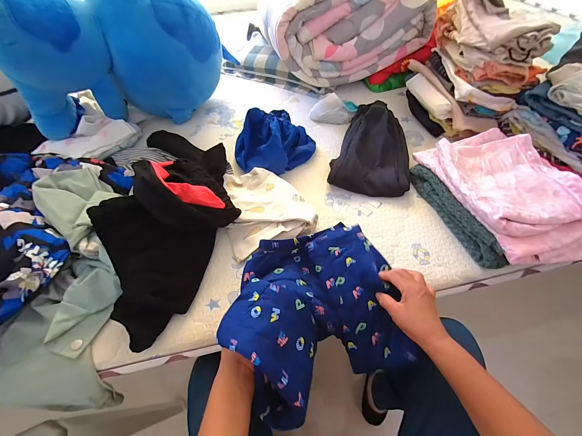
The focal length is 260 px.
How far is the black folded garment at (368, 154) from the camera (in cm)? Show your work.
Endpoints: (376, 100), (375, 197)
True size ≈ 25.9 cm
Size in pixels = √((376 - 375)² + (197 - 100)²) = 97 px
Depth = focal length × true size / size in pixels = 260 × 25.9 / 97 = 69.4 cm
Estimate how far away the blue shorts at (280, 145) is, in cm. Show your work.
Endpoints: (235, 145), (315, 144)
True size ≈ 21.9 cm
Size in pixels = √((315 - 235)² + (145 - 144)²) = 80 px
Depth = focal length × true size / size in pixels = 260 × 21.9 / 80 = 71.2 cm
